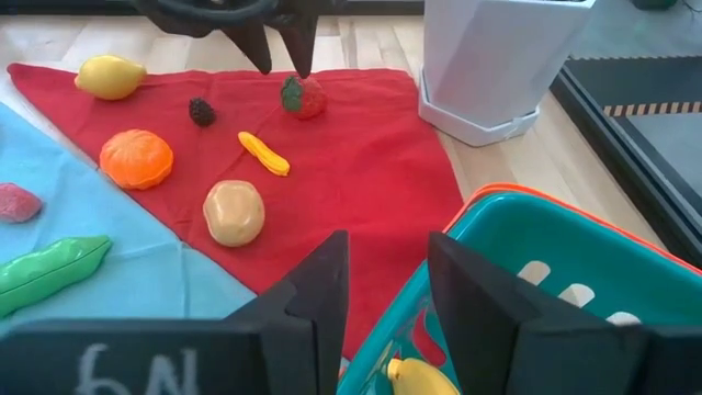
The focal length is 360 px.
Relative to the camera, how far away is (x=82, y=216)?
0.915ft

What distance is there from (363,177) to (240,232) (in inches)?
4.62

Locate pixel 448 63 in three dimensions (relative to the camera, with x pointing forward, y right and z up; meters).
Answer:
(0.308, 0.085, 0.116)

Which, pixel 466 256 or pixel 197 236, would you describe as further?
pixel 197 236

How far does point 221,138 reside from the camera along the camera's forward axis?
33.7 cm

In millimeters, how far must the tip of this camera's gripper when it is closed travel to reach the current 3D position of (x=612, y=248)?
157

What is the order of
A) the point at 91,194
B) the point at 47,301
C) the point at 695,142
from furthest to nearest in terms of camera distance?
the point at 695,142
the point at 91,194
the point at 47,301

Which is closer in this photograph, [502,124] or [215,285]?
[215,285]

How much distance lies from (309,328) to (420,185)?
0.859 feet

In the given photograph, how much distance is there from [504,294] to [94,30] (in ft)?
1.88

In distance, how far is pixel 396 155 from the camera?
33.0 cm

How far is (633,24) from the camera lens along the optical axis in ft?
7.79

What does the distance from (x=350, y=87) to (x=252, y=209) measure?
0.660 ft

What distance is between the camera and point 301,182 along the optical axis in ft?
1.01

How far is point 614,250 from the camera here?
0.19 metres

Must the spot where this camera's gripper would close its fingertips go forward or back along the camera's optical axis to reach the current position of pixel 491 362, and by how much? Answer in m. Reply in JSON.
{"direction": "back", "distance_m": 0.042}

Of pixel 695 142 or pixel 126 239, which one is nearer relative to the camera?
pixel 126 239

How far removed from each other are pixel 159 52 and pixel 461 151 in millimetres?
374

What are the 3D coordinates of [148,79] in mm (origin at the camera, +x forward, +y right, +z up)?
(383, -219, 127)

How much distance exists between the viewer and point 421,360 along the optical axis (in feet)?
0.73

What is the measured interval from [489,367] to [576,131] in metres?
0.39

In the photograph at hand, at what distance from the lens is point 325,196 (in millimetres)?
301

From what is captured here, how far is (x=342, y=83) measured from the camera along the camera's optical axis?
0.40 m

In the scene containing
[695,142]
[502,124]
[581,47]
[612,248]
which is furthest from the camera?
[581,47]

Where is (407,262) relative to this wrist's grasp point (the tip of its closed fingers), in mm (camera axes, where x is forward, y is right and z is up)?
(159, 33, -32)

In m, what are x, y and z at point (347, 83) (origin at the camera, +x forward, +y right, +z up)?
(0.397, -0.003, 0.125)

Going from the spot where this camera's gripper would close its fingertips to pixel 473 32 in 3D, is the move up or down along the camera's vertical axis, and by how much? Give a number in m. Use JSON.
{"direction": "up", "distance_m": 0.144}
